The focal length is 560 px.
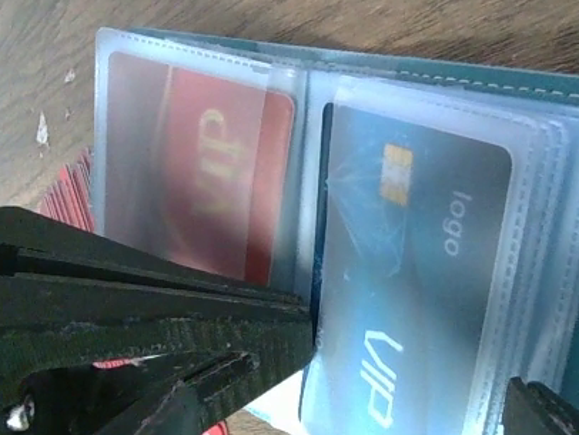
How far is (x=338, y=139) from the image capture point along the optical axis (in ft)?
0.39

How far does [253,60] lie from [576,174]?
78 millimetres

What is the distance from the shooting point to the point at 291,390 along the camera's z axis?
14.6 centimetres

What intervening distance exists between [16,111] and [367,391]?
0.25m

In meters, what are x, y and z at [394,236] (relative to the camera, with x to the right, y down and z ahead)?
(0.021, 0.004, 0.108)

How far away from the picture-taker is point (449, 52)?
110mm

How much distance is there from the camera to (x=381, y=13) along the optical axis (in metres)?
0.12

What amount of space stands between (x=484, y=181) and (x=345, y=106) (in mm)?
38

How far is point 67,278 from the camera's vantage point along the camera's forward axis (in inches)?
4.73

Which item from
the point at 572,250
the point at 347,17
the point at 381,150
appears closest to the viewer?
the point at 572,250

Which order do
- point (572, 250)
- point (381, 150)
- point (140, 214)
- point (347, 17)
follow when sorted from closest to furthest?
1. point (572, 250)
2. point (381, 150)
3. point (347, 17)
4. point (140, 214)

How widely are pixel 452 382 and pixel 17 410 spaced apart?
83 millimetres

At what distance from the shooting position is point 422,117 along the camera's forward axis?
0.10 meters

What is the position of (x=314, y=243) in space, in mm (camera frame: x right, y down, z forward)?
(6, 6, 131)

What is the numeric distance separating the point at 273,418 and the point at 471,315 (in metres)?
0.08

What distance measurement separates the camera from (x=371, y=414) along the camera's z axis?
120 mm

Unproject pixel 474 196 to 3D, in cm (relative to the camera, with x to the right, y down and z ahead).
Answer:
(3.1, -0.4, 9.0)

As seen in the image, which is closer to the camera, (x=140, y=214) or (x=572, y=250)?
(x=572, y=250)

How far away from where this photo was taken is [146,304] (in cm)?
12.0

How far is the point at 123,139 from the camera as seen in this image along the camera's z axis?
6.31 inches

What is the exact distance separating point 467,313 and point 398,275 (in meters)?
0.02

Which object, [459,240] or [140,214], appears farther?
[140,214]
